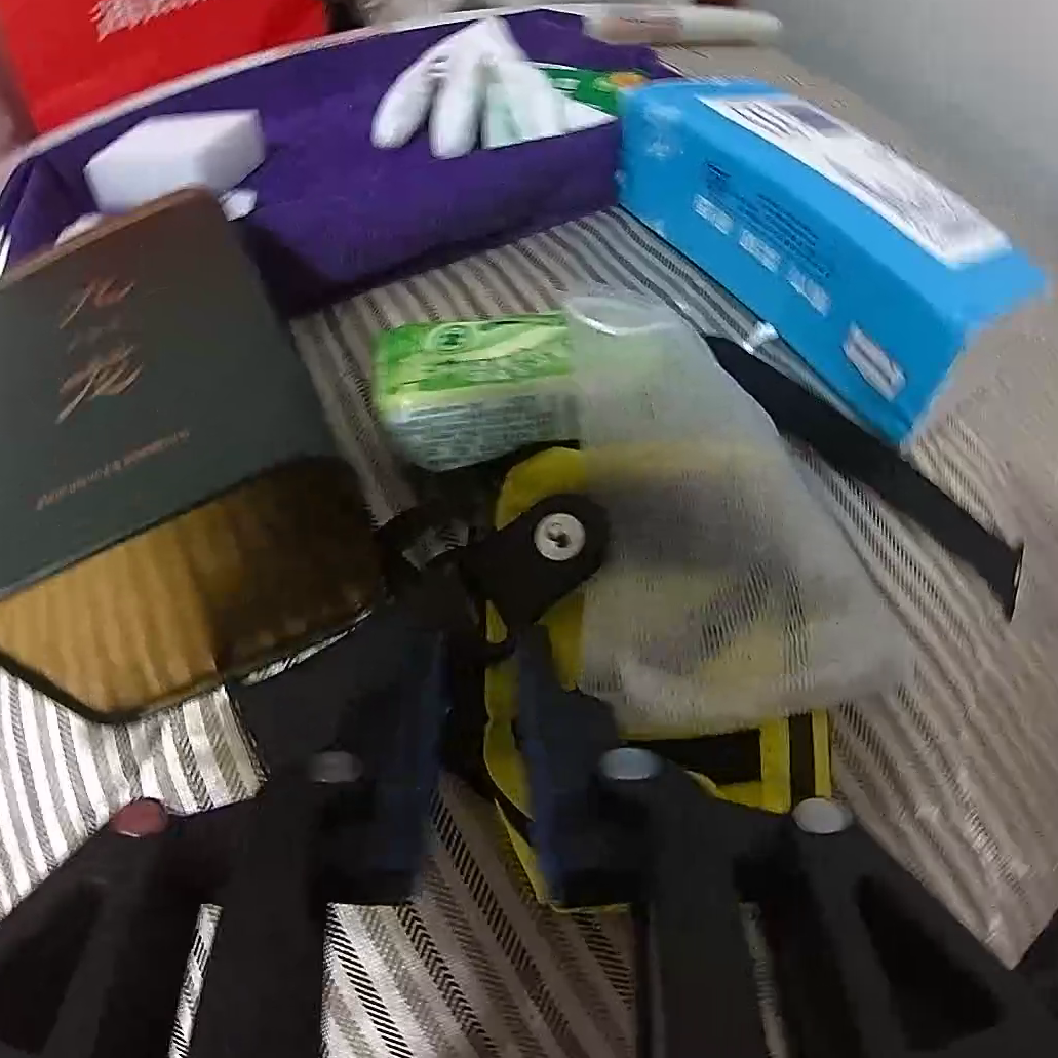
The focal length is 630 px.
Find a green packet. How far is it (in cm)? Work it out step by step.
Location: (461, 394)
Opposite edges: (373, 402), (571, 384)
Size in pixels = √((571 − 373)² + (402 − 384)²) = 199 px
Real size ≈ 4.4 cm
Distance = focal length × real size / size in pixels = 630 × 4.4 / 199 = 13.9 cm
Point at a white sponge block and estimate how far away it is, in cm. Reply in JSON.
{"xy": [169, 153], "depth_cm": 23.4}
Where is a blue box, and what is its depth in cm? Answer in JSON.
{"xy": [871, 269], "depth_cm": 14.6}
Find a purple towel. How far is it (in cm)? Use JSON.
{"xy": [346, 218], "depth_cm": 19.3}
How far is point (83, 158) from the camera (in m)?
0.269
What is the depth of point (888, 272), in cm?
14.1
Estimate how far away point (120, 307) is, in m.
0.122
